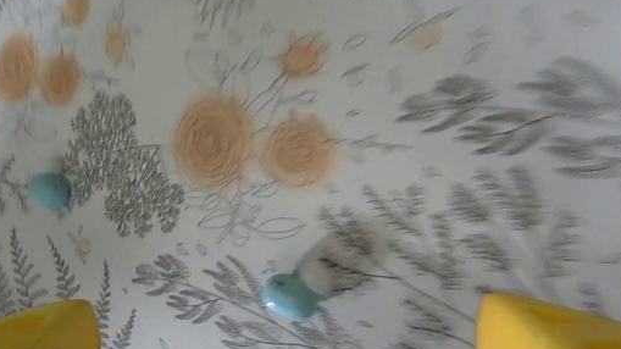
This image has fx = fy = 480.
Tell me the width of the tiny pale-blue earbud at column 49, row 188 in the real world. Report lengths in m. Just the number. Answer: 0.021
